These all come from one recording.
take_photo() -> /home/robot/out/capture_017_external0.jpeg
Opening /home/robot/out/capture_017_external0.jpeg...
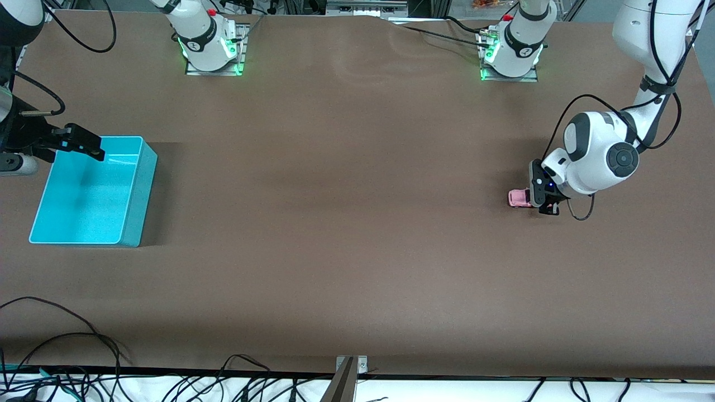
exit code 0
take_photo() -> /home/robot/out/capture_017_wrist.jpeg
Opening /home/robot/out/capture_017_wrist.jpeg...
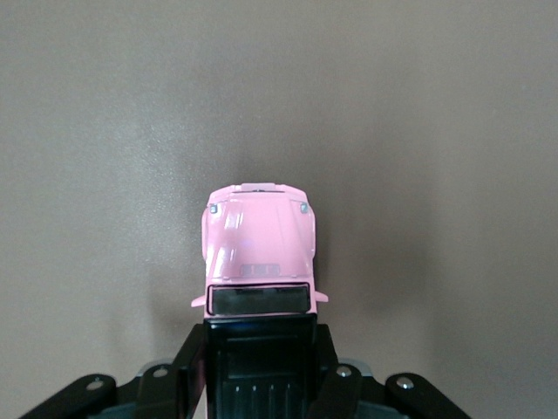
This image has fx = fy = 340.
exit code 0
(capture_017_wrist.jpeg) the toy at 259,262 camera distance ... 14.2 cm.
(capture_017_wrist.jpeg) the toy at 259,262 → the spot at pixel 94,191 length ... 9.4 cm.
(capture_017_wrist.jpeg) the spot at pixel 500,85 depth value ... 18.6 cm.
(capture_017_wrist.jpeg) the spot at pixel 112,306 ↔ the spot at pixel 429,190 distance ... 17.9 cm.
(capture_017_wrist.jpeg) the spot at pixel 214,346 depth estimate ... 12.8 cm.
